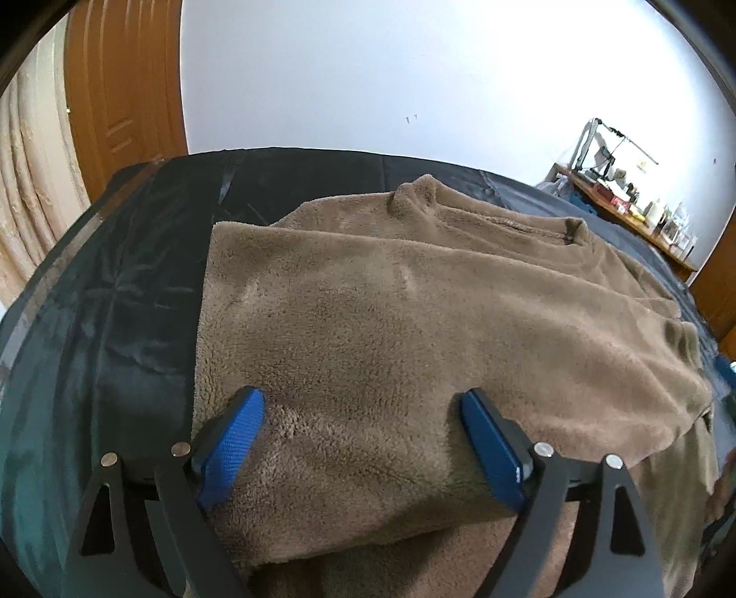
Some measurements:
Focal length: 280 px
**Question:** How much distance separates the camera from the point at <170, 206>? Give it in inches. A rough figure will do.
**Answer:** 9 in

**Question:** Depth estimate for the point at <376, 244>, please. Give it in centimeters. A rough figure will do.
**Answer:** 16 cm

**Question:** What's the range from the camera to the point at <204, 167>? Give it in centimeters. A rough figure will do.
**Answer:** 29 cm

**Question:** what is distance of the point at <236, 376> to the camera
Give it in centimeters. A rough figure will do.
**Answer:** 11 cm

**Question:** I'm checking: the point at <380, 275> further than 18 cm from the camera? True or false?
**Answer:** False

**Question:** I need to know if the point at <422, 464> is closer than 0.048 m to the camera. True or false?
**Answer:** False

